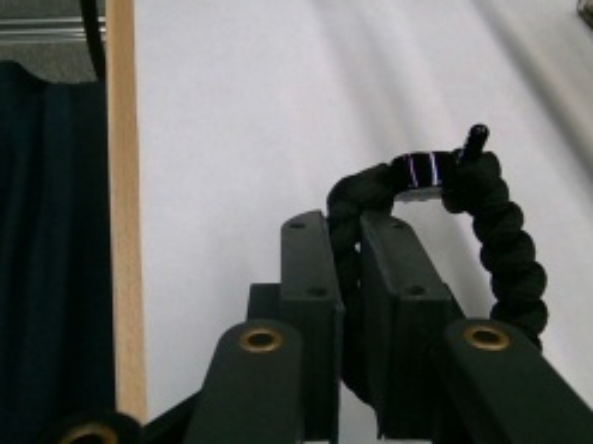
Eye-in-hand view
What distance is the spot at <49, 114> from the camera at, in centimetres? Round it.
approx. 26 cm
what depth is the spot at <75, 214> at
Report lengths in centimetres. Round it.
approx. 23 cm
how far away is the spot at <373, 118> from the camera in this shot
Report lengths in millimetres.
approx. 184 mm
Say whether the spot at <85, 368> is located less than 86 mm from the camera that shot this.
no
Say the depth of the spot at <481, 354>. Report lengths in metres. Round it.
approx. 0.07 m
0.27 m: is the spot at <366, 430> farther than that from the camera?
no
